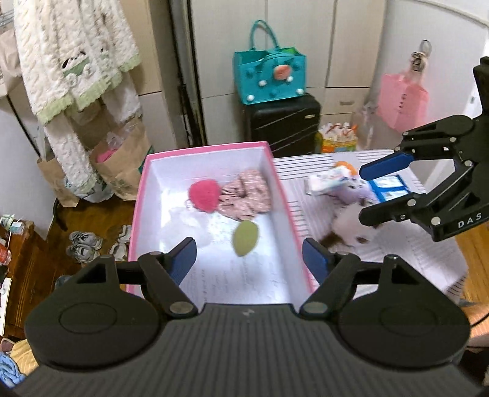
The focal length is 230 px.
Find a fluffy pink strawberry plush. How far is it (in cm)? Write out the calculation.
Position in the image: (204, 193)
Edges: (201, 210), (206, 179)
Size in the image = √((206 - 201)² + (210 - 179)²) = 31 px
Physical size ≈ 5.5 cm
Distance from the camera = focal length · physical size / size in the image = 230 · 5.5 / 31 = 40.8 cm
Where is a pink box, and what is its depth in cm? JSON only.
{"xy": [272, 273], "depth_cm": 33.2}
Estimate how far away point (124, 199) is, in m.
1.039
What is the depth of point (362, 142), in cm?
130.1
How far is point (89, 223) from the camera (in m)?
1.141
